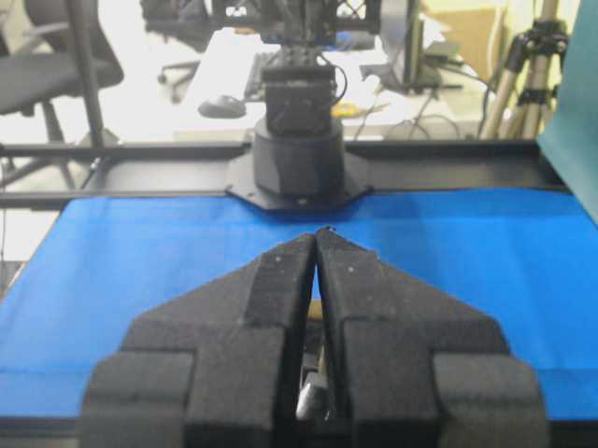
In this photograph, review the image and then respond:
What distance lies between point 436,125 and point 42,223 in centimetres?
72.9

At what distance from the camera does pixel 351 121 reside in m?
1.166

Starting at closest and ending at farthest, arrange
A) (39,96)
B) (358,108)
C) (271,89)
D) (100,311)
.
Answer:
(100,311), (271,89), (358,108), (39,96)

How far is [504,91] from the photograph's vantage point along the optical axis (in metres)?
1.070

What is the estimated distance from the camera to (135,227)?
761 mm

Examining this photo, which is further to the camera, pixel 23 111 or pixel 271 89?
pixel 23 111

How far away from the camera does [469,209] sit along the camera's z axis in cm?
79.2

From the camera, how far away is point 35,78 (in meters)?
2.195

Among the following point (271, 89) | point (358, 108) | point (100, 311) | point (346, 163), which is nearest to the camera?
point (100, 311)

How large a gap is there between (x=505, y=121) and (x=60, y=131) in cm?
180.2

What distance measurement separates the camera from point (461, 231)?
0.744 metres

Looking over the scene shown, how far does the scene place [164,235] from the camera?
2.445ft

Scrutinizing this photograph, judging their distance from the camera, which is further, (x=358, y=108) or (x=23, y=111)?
(x=23, y=111)

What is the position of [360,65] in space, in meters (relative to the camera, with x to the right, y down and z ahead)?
(0.153, -0.395, 1.435)

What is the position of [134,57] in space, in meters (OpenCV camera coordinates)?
(-0.965, -1.049, 3.632)

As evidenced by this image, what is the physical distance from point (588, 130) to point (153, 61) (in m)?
3.260

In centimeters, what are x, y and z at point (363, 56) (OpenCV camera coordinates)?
(17.0, -43.8, 150.7)

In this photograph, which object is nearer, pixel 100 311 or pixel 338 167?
pixel 100 311

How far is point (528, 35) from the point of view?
3.348ft

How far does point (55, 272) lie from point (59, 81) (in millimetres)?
1716

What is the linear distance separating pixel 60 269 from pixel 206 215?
19.3 cm

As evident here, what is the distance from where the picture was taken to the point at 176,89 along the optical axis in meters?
3.270

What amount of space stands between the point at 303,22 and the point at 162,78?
9.498ft
